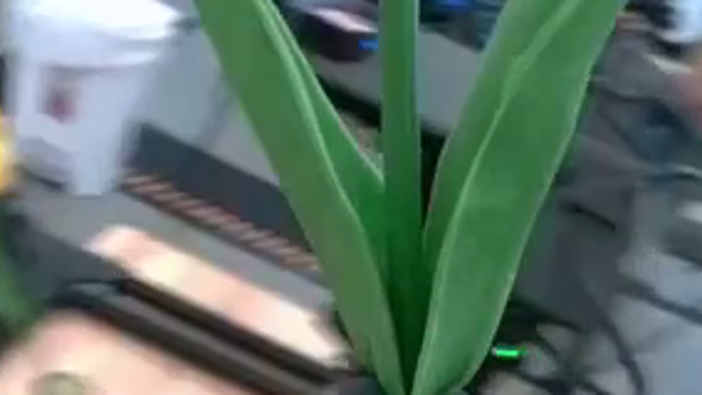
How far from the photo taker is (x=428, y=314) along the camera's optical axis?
9.9cm

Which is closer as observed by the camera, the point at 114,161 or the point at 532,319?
the point at 532,319

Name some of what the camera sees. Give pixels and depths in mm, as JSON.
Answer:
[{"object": "leaves", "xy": [520, 132], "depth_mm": 96}]

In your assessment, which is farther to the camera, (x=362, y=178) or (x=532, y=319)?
(x=532, y=319)

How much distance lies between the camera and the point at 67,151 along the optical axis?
251.4cm

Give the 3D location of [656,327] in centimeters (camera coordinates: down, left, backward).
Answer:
(51.1, -119.2, -312.8)

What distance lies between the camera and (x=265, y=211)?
2.955 meters

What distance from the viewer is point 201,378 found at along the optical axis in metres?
0.756

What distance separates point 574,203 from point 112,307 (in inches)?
19.03

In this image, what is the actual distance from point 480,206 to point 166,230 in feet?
8.404

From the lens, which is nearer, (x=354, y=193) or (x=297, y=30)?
(x=354, y=193)

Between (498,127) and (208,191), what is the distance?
9.434ft

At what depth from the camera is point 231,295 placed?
0.888 meters

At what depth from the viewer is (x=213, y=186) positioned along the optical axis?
295.6 centimetres

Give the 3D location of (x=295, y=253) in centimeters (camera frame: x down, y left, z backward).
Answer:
(19.7, 19.4, -276.7)

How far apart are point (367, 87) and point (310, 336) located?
54.8 centimetres

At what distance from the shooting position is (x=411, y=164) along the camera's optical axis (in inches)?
3.89

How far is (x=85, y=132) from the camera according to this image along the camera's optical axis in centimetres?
249.1
